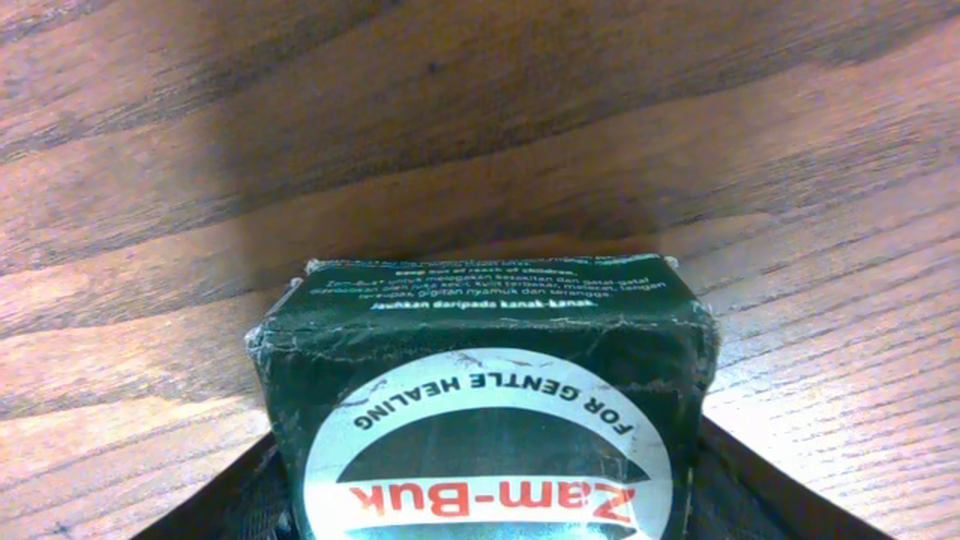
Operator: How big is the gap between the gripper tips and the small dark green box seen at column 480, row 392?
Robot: around 1.4 inches
